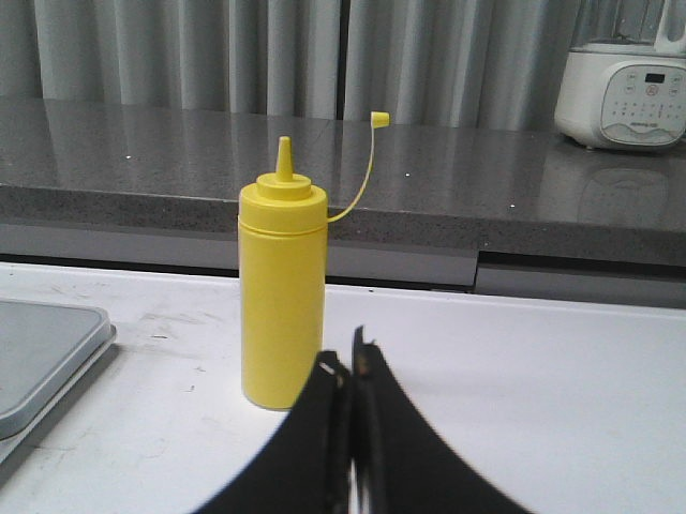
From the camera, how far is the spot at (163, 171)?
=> Estimated at 66.9 cm.
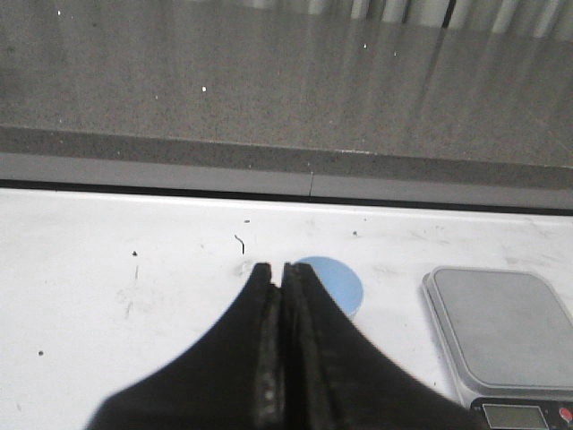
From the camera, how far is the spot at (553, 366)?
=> Estimated at 41.8 cm.
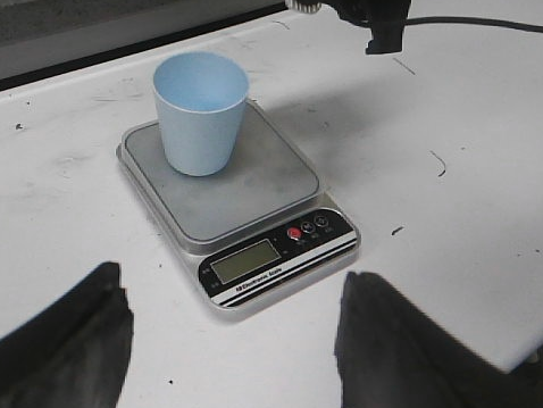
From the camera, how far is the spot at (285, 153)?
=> Estimated at 50.3 cm.
